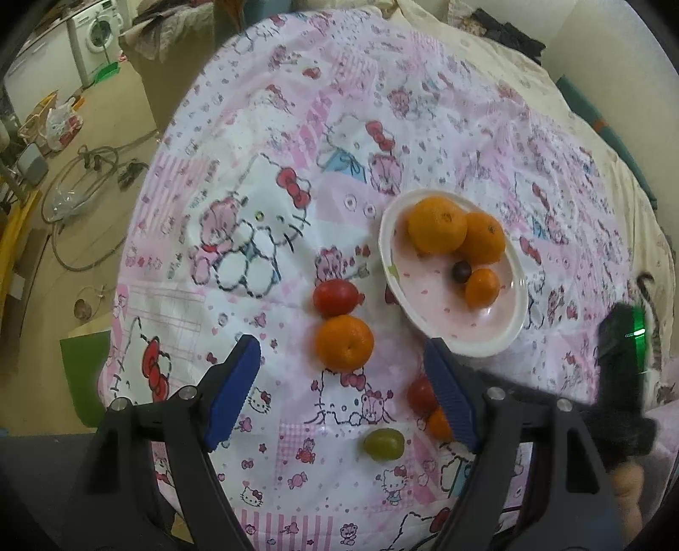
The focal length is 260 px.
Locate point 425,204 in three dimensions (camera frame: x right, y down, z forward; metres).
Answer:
(0.084, -0.066, 0.242)

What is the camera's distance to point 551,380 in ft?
0.750

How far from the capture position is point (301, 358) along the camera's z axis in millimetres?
194

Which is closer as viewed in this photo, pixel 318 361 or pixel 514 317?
pixel 318 361

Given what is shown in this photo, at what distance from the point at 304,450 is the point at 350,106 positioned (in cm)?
41.7

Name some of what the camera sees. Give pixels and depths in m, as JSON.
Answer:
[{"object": "pink plate", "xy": [488, 326], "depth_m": 0.246}, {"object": "red tomato", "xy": [336, 297], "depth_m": 0.203}, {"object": "dark grape", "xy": [461, 271], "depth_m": 0.258}, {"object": "small orange", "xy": [439, 424], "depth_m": 0.182}, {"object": "green grape", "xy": [383, 444], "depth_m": 0.167}, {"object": "Hello Kitty cloth", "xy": [255, 237], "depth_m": 0.210}]

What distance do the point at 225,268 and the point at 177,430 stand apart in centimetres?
15.8

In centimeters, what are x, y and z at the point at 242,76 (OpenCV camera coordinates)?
(-13.7, -27.4, 27.0)

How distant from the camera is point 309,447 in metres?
0.165

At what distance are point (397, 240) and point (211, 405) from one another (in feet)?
0.751

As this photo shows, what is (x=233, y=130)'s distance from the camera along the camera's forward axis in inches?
9.93

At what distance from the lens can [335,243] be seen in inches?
9.19

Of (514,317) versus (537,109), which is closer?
(514,317)

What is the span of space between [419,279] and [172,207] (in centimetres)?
27.2

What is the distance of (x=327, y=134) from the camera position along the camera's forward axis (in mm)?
288

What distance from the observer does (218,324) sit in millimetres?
178

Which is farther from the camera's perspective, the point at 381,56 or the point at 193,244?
the point at 381,56

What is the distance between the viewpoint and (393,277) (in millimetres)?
227
